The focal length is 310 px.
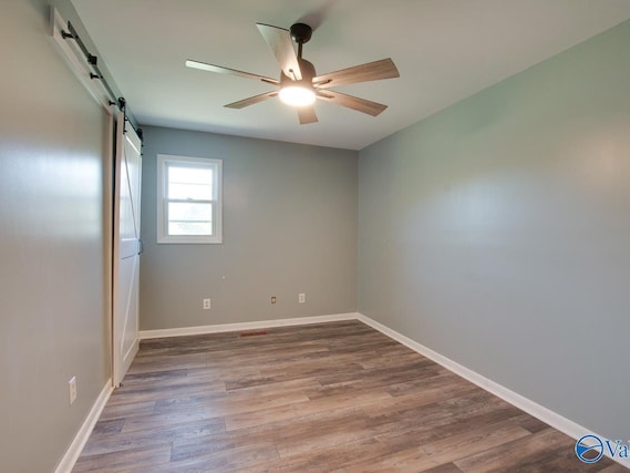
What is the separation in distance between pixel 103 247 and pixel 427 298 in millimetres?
2981

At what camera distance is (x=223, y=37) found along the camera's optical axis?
204 cm

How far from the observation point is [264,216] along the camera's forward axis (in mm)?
4228

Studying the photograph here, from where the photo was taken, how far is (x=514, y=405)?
7.42 feet

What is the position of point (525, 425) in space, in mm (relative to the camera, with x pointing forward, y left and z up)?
(2022, -1433, -1288)

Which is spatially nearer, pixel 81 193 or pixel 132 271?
pixel 81 193

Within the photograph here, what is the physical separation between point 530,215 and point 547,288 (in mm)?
537

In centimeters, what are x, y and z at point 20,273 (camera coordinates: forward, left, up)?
(130, 119, -15)

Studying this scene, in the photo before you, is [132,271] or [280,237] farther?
[280,237]

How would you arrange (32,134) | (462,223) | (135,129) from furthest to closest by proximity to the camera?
(135,129), (462,223), (32,134)

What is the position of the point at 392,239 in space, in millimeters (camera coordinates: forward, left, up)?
(3856, -991, -44)

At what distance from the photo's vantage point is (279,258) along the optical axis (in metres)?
4.30

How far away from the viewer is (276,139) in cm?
418

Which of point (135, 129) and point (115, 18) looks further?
point (135, 129)

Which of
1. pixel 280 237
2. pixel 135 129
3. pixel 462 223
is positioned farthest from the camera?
pixel 280 237

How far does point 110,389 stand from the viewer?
8.06 ft

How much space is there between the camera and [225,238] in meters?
4.07

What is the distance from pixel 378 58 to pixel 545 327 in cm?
227

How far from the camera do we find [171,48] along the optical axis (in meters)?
2.17

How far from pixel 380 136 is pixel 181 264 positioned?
3.00 metres

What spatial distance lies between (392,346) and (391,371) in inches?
26.2

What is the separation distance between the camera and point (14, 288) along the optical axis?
1268 mm

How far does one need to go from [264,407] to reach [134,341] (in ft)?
5.75
